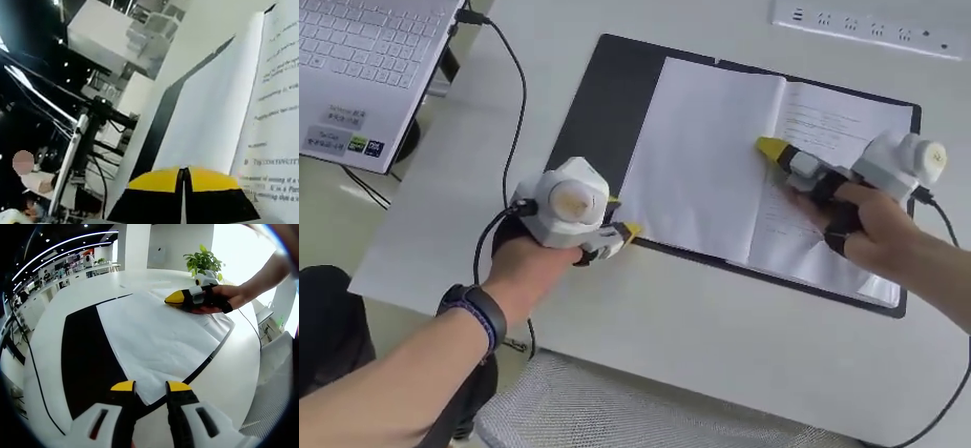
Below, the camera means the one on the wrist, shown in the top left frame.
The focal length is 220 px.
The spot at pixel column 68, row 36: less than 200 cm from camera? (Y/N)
N
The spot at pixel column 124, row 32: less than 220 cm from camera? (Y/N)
N
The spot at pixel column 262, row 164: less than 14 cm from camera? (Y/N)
Y
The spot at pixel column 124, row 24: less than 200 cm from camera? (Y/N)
N
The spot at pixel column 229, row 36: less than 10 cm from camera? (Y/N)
N
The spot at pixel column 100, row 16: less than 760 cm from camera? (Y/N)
Y
